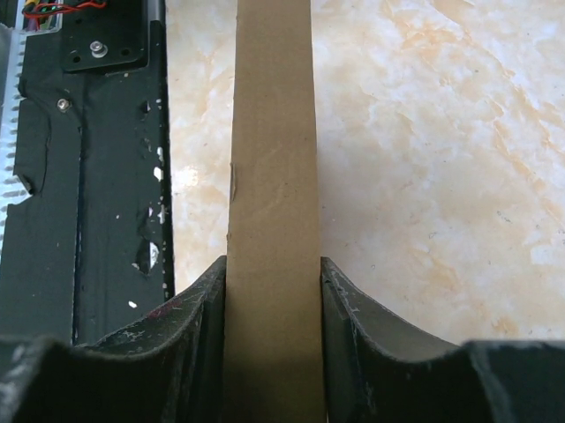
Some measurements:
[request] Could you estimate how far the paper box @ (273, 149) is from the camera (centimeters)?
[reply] Approx. 13.1 centimeters.
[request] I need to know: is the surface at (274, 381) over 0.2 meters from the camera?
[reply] No.
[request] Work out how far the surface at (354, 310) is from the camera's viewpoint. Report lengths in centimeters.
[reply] Approx. 9.3 centimeters.
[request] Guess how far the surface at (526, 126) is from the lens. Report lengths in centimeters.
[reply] Approx. 27.8 centimeters.
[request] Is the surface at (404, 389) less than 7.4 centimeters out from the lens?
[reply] Yes.
